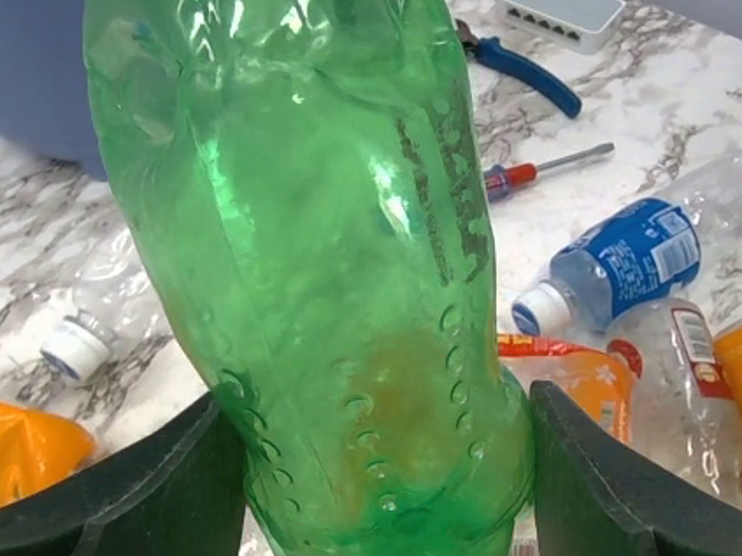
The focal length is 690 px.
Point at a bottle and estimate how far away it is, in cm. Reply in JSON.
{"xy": [283, 99], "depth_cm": 9.0}
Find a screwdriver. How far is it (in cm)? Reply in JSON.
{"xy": [500, 179], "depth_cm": 48.8}
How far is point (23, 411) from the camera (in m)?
0.320
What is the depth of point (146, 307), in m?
0.428
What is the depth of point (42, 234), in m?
0.461
